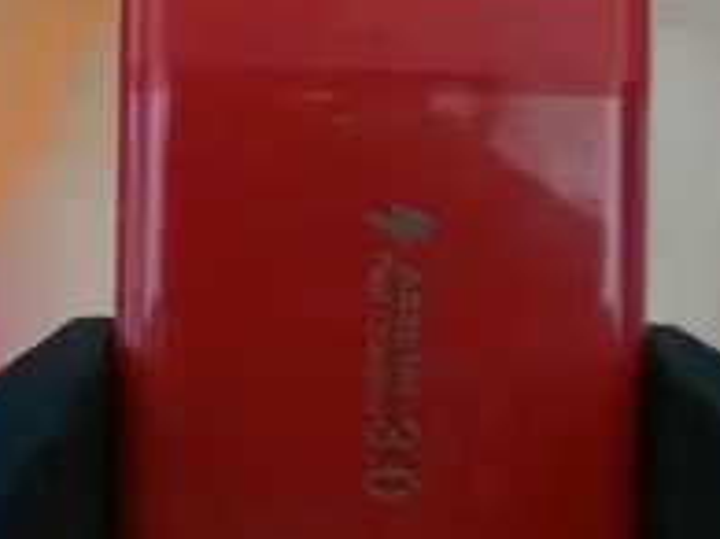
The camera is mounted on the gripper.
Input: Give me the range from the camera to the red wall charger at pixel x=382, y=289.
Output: approximately 9.9 cm
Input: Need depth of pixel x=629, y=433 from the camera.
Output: approximately 10.2 cm
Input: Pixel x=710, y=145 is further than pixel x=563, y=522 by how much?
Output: approximately 19.7 cm
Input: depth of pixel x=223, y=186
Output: approximately 9.7 cm
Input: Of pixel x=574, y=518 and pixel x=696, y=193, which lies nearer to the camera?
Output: pixel x=574, y=518
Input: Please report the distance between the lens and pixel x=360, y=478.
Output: approximately 9.9 cm
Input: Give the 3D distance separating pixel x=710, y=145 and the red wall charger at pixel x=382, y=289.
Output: approximately 21.8 cm
